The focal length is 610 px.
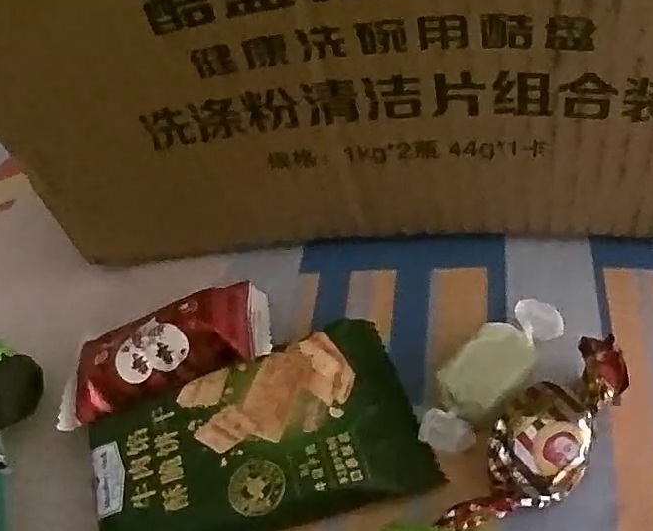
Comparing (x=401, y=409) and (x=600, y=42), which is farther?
(x=401, y=409)

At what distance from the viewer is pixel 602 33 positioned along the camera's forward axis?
0.116m

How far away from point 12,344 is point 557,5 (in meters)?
0.203

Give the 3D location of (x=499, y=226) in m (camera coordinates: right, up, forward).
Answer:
(0.048, 0.012, 0.171)

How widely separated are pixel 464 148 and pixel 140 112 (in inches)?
3.30

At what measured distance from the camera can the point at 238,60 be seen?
0.460 feet

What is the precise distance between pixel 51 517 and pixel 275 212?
10.9cm

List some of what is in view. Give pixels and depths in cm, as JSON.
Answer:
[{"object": "pale candy", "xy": [485, 376], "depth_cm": 13.6}, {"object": "red pack", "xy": [163, 356], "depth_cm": 15.7}, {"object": "dark green pack", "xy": [252, 456], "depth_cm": 13.8}, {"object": "box", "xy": [426, 19], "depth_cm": 12.5}, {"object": "foil candy", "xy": [540, 451], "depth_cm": 11.5}]

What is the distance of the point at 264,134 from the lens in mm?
158

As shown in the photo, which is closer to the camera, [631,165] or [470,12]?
[470,12]

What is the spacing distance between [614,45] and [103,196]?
0.145 meters

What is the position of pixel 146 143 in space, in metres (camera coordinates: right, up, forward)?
(-0.050, 0.036, 0.164)

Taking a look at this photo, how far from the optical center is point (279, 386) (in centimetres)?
14.8

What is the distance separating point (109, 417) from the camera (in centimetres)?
15.5

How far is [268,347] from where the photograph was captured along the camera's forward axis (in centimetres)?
15.6

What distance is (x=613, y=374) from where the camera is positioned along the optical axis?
12.1 cm

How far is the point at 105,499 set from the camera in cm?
13.8
